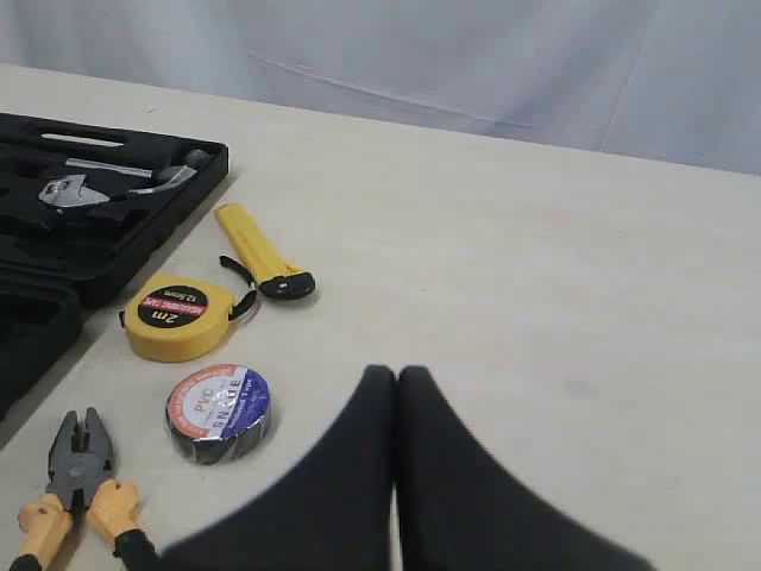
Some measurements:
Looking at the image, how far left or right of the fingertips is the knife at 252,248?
That's 9.2 centimetres to the left.

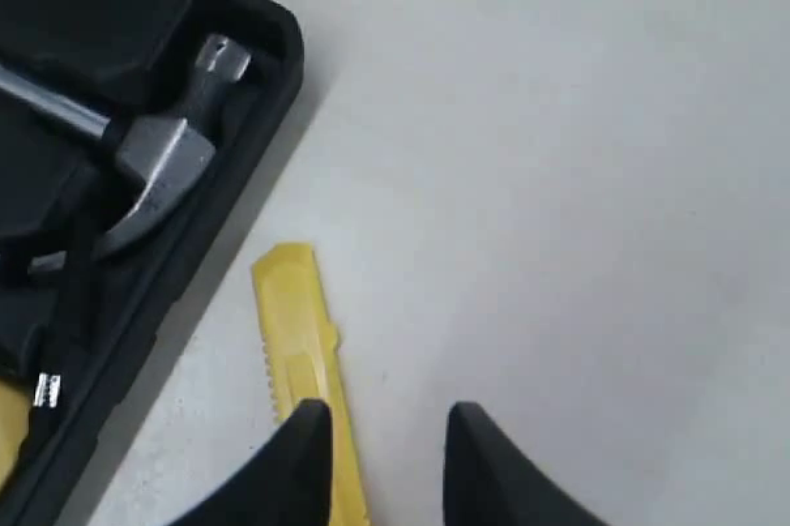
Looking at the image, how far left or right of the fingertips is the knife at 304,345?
That's 2.2 centimetres to the left.

